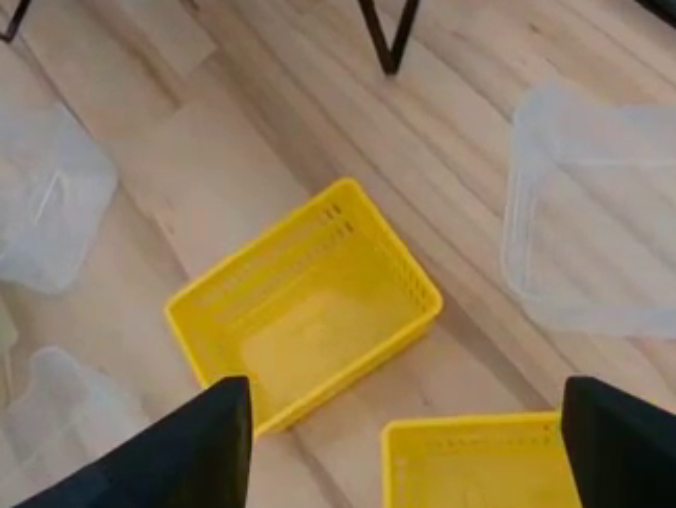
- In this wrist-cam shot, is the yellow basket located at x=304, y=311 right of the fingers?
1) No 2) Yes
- 1) No
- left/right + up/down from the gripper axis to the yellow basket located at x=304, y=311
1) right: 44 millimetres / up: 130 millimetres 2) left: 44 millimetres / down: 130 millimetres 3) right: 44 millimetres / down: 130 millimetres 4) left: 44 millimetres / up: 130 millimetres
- 2) left: 44 millimetres / down: 130 millimetres
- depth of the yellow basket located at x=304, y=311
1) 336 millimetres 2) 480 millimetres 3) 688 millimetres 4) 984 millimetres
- 2) 480 millimetres
